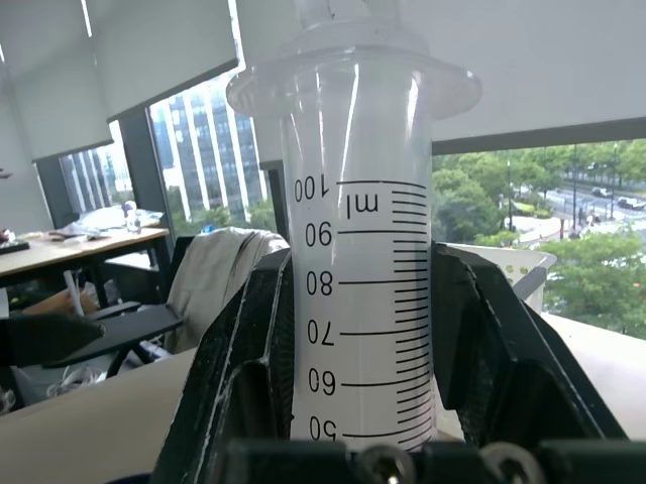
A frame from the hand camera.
range to the syringe at (355, 253) (cm) = 8
distance the syringe at (355, 253) to the spot at (281, 305) (cm) = 2
distance from camera to the spot at (482, 312) (cm) = 7
measured distance the spot at (352, 124) to the spot at (220, 255) (cm) = 101
closer one (the spot at (220, 255), the spot at (352, 124)) = spot at (352, 124)
